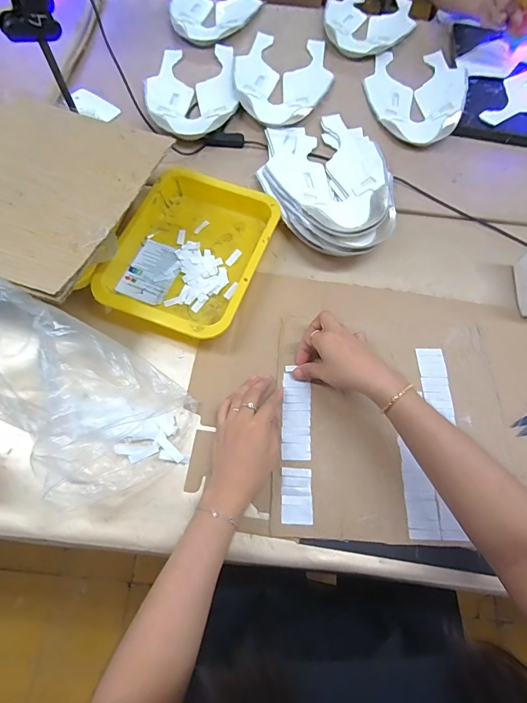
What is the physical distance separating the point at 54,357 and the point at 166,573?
252 millimetres

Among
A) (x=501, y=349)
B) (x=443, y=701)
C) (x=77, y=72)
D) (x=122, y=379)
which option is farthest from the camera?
(x=77, y=72)

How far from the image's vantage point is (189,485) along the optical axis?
456 mm

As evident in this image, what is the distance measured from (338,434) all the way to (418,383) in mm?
131

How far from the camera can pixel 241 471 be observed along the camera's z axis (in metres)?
0.418

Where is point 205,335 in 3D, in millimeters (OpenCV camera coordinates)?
(-74, -20, 484)

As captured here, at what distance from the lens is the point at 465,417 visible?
1.606 feet

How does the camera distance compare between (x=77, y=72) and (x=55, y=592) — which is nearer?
(x=77, y=72)

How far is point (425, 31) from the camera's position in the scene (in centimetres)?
78.3

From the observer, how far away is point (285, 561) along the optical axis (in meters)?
0.425

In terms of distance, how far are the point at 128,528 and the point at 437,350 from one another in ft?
1.488

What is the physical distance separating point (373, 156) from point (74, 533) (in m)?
0.685

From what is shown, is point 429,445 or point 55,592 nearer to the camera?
point 429,445

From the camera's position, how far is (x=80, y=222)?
1.480 feet

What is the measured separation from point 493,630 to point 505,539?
29.4cm

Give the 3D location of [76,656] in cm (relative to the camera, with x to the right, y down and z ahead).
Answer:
(-47.6, 77.4, 96.5)

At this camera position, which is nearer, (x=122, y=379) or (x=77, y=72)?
(x=122, y=379)

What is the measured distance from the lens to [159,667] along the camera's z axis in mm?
318

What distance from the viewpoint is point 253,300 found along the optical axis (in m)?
0.549

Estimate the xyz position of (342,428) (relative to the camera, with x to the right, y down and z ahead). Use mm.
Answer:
(99, 97, 477)

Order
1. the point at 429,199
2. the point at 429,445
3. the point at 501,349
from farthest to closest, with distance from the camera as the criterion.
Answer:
the point at 429,199 → the point at 501,349 → the point at 429,445

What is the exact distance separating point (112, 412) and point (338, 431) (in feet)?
0.930

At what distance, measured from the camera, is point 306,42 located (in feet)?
2.488
